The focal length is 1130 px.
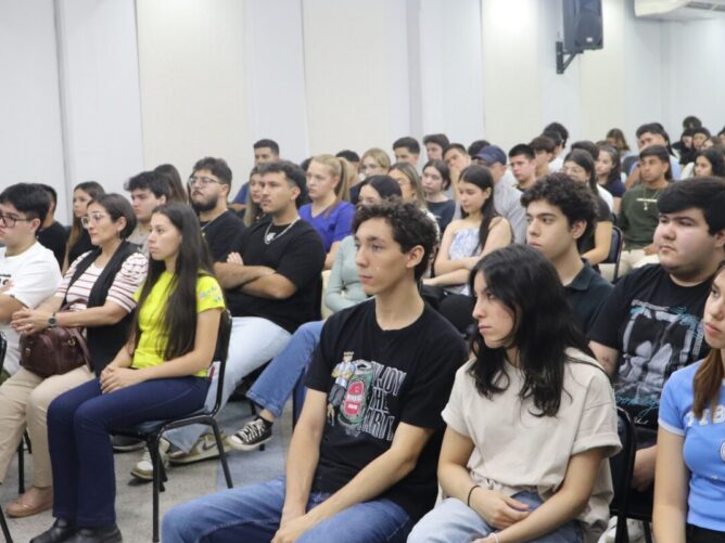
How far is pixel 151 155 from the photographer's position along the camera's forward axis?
8663 millimetres

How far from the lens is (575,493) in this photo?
2427 mm

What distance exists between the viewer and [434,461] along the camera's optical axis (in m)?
2.80

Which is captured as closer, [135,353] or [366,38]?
[135,353]

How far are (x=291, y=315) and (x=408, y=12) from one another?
21.8ft

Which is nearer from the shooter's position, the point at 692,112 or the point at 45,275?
the point at 45,275

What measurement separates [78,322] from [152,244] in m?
0.54

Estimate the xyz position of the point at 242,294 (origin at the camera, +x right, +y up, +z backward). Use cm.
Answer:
(-55, -10, -514)

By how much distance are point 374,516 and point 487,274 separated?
0.63m

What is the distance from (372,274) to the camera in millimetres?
2850

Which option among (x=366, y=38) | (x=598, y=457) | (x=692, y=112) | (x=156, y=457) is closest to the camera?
(x=598, y=457)

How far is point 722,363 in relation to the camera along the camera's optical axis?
2.34m

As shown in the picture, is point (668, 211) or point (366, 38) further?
point (366, 38)

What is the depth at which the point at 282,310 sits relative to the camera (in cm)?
506

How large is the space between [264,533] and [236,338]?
2.01 m

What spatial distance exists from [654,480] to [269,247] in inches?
113

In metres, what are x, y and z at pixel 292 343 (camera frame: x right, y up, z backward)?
(-0.28, -0.29, -4.58)

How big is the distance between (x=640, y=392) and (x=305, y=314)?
2305 mm

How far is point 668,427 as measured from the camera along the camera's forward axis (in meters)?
2.40

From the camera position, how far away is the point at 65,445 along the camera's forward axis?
3969 mm

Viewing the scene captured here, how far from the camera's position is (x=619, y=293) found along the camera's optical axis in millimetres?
3133

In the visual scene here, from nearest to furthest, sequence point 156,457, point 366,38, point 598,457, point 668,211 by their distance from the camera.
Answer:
point 598,457
point 668,211
point 156,457
point 366,38

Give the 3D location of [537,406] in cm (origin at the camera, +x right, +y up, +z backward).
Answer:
(39, -30, -249)
